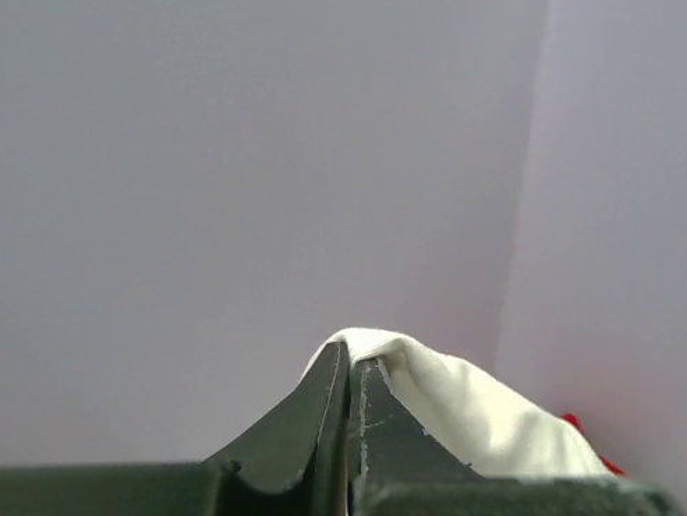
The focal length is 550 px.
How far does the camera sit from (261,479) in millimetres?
65

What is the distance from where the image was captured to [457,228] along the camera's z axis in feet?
2.946

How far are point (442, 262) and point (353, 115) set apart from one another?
1.050ft

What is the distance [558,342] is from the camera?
1018 mm

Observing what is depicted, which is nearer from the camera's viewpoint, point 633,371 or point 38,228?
point 38,228

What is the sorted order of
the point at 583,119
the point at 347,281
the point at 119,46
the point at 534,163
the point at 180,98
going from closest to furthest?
the point at 119,46
the point at 180,98
the point at 347,281
the point at 583,119
the point at 534,163

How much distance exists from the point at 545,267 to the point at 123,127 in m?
0.770

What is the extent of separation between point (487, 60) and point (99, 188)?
1.864 feet

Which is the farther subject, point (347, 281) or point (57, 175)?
point (347, 281)

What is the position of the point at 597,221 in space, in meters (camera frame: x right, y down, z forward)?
(0.435, -0.063, 0.901)

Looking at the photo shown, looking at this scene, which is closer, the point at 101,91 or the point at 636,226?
the point at 101,91

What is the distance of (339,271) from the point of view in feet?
2.554

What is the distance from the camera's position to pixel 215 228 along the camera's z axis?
64.5 cm

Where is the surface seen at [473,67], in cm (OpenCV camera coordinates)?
(19.2, -28.2, 79.5)

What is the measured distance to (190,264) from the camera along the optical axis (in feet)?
2.107

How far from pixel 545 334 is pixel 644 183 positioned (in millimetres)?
354

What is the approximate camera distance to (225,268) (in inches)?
26.42

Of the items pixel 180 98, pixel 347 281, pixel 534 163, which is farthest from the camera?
pixel 534 163

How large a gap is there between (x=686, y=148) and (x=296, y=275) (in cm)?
59.6

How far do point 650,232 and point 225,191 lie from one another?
65.4cm

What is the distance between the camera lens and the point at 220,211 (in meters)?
0.641

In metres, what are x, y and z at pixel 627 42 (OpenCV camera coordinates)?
(0.435, -0.330, 0.801)

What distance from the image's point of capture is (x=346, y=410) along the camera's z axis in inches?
3.84
